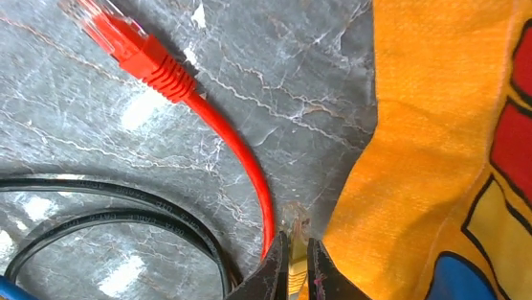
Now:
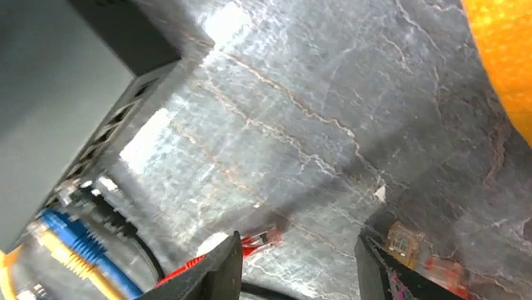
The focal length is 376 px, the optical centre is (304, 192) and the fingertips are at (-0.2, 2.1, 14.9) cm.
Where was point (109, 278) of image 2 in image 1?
out of view
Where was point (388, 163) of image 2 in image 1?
out of view
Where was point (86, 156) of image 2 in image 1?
out of view
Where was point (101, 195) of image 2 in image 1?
out of view
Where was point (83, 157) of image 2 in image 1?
out of view
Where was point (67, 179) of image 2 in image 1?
out of view
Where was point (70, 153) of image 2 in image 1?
out of view
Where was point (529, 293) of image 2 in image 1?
[351, 114]
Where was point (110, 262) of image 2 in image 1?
out of view
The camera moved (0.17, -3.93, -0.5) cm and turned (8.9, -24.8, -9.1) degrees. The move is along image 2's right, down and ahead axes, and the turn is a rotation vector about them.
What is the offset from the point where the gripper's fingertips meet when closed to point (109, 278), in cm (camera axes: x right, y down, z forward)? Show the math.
Same point in image 1: out of view, so can't triangulate
Depth by eye ≈ 21.0 cm
Right of the camera = (x - centre x) * depth / focal length = (109 - 304) * 21.0 / 376 = -10.9 cm
Down from the camera = (y - centre y) * depth / focal length = (278 - 192) * 21.0 / 376 = 4.8 cm
From the fingertips = (right, down, depth) - fingertips = (-10.9, 4.8, 21.0) - (-0.2, 2.1, 14.9) = (-10.7, 2.7, 6.1) cm
If I closed now, would that point be between the fingertips? no
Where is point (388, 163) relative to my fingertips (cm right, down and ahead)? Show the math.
Same point in image 1: out of view, so can't triangulate
Depth by eye ≈ 13.1 cm
Right of the camera = (x - centre x) * depth / focal length = (388 - 304) * 13.1 / 376 = 2.9 cm
Down from the camera = (y - centre y) * depth / focal length = (163 - 192) * 13.1 / 376 = -1.0 cm
From the fingertips = (right, down, depth) - fingertips = (2.9, -1.0, 13.1) - (-0.2, 2.1, 14.9) = (3.1, -3.1, -1.8) cm
If I closed now, would that point be between the fingertips? no
